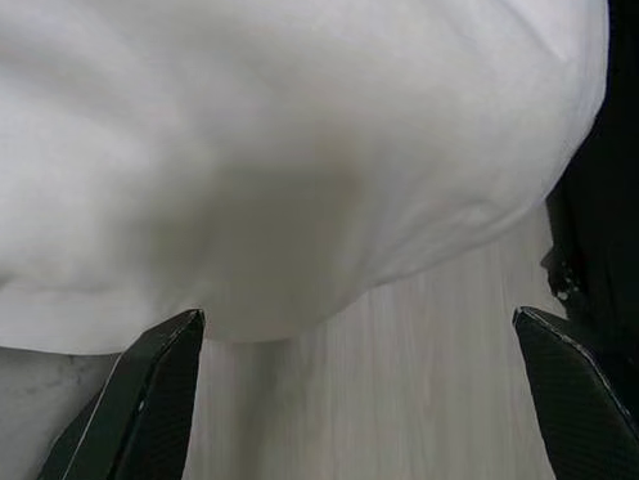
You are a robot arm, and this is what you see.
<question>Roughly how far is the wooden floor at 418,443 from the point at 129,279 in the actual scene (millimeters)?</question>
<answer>576 millimeters</answer>
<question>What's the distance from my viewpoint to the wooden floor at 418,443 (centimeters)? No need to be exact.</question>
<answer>63 centimeters</answer>
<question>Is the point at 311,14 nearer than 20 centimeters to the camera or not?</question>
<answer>yes</answer>
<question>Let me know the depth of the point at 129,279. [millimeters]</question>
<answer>131 millimeters</answer>
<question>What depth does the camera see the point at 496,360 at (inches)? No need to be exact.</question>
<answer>27 inches</answer>
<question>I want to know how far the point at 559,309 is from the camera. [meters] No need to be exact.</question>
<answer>0.70 meters</answer>
